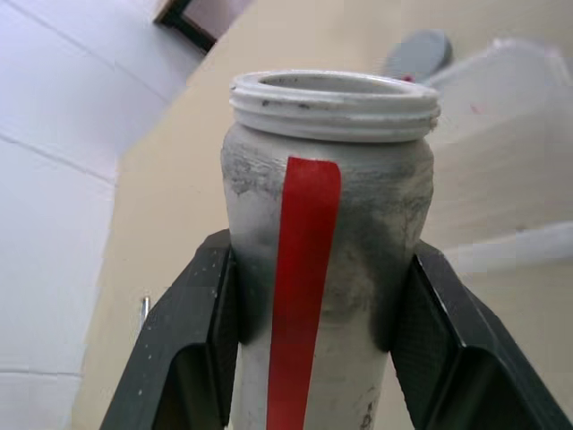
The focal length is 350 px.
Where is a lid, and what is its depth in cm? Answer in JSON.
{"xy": [343, 107], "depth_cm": 5.7}
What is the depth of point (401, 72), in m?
0.293
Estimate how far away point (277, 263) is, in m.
0.066
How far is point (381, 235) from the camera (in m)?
0.064
